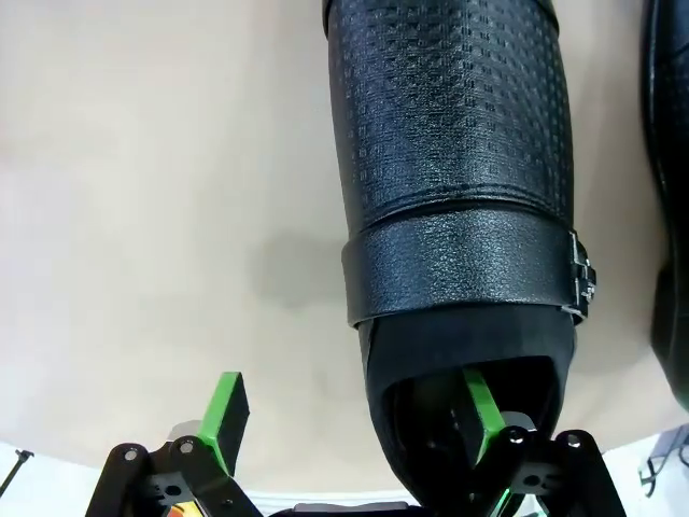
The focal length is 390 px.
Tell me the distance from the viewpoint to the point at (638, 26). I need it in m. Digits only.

0.114

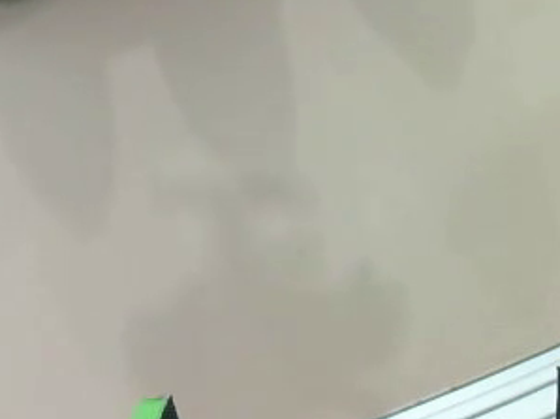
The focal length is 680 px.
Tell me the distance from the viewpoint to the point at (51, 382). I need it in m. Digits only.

0.418

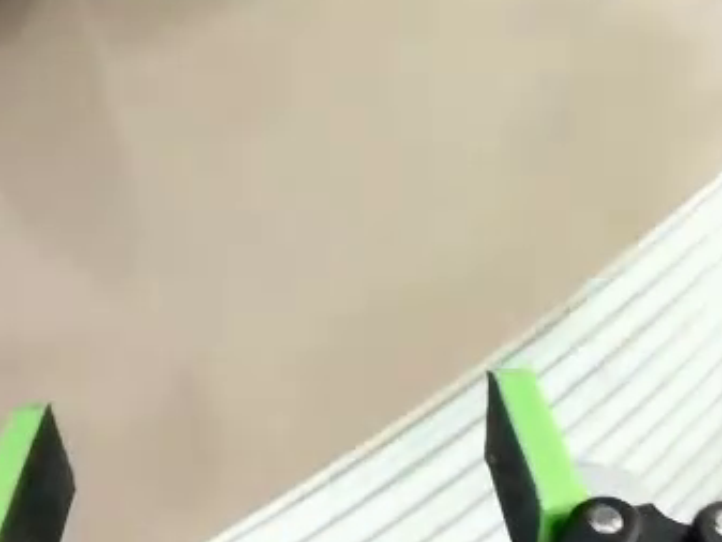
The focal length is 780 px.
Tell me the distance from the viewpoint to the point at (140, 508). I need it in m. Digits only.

0.423

